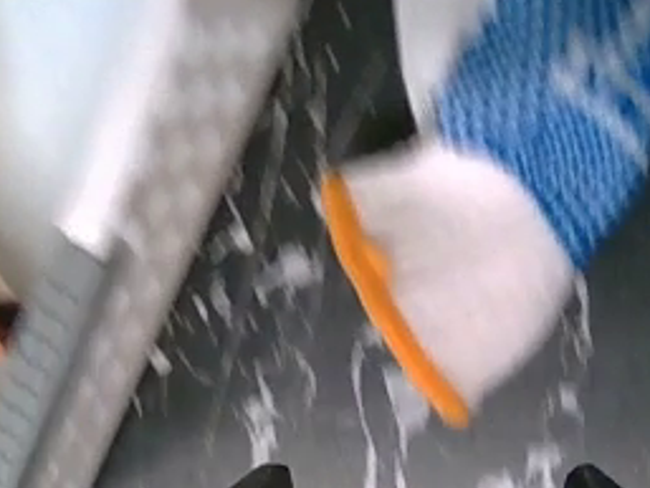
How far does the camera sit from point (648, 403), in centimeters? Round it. Roughly 25 centimeters.
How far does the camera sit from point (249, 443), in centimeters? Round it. Roughly 30 centimeters.
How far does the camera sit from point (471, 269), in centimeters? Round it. Roughly 24 centimeters.
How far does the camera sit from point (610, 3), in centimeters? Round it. Roughly 21 centimeters.
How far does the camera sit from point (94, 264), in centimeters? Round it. Roughly 21 centimeters.
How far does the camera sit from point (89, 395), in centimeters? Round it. Roughly 28 centimeters.
